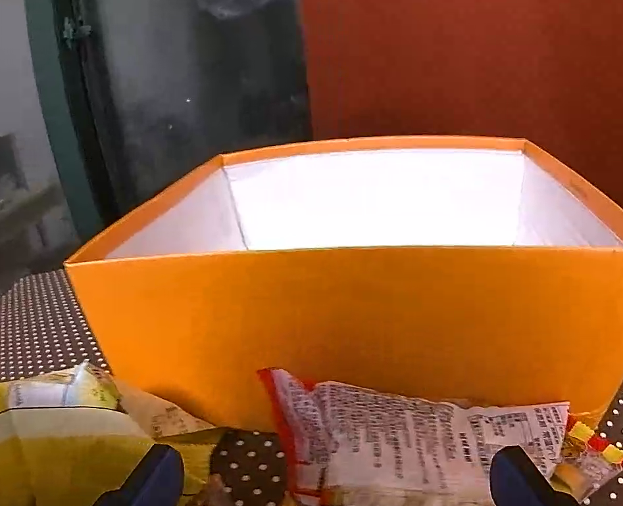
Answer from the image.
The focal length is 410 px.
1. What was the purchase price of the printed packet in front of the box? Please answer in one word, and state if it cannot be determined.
Indeterminable
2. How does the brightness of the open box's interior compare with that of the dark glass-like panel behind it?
The interior is much brighter.
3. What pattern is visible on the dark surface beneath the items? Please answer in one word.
Dots
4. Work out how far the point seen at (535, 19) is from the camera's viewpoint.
approximately 12.8 inches
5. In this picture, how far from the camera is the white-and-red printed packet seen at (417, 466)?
approximately 5.1 inches
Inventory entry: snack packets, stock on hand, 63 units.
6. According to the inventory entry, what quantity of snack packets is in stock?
The inventory entry records 63 units of snack packets in stock.
